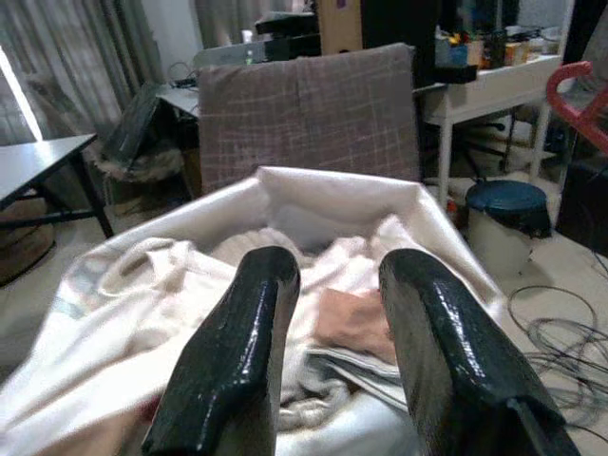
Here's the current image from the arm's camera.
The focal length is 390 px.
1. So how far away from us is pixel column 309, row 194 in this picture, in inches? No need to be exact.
18 inches.
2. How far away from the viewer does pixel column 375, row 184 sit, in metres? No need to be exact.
0.44 metres.
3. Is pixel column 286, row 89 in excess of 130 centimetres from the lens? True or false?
False.
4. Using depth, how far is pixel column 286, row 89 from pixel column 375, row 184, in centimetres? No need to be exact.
27 centimetres.
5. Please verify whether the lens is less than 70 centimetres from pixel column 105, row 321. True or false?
True.
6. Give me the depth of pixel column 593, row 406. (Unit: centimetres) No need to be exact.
89 centimetres.
